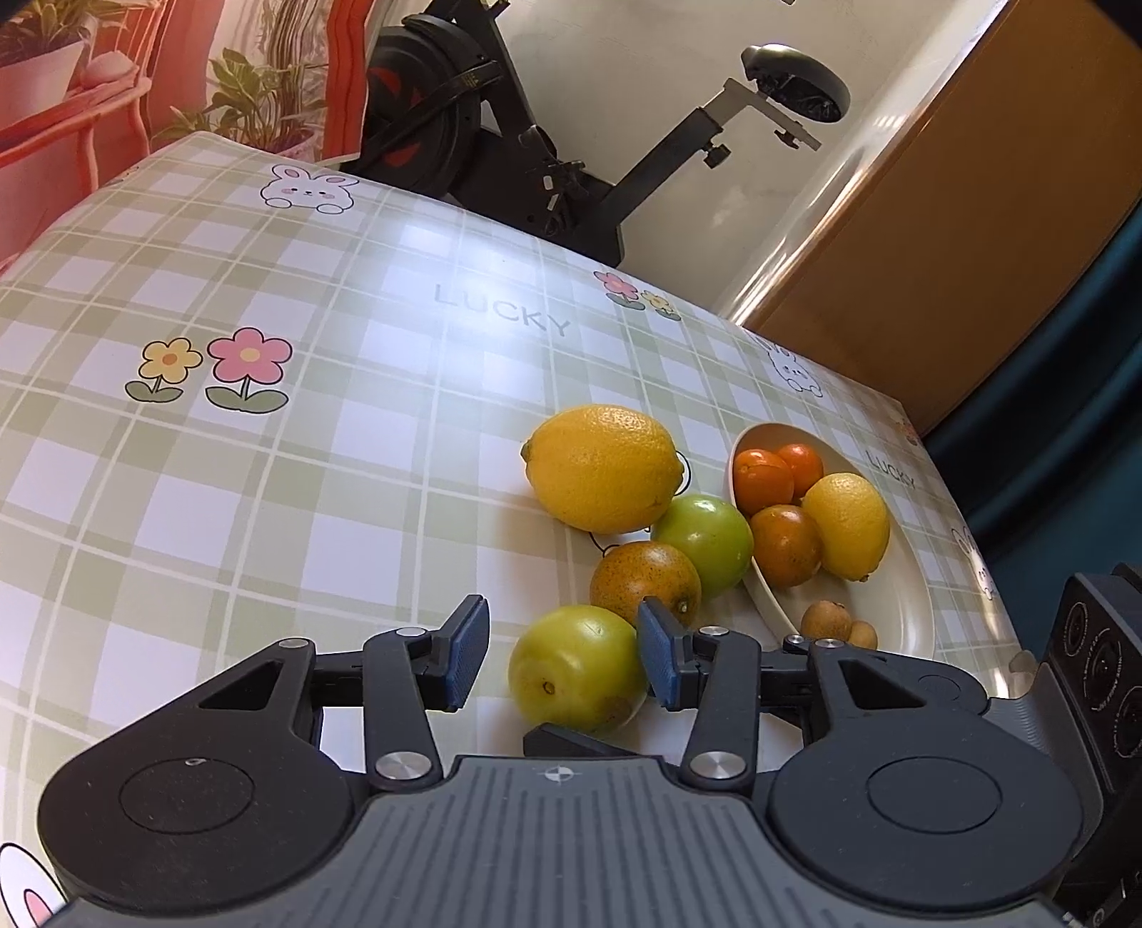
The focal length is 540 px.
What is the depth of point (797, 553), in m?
0.24
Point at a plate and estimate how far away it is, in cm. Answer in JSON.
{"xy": [893, 600], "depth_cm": 30.4}
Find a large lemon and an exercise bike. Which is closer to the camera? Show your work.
Large lemon: pixel (604, 468), depth ≈ 19.9 cm
Exercise bike: pixel (434, 66), depth ≈ 78.7 cm
Depths: 19.9 < 78.7
Closer to the camera: large lemon
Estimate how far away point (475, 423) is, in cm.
24.3
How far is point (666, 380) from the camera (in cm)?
34.6
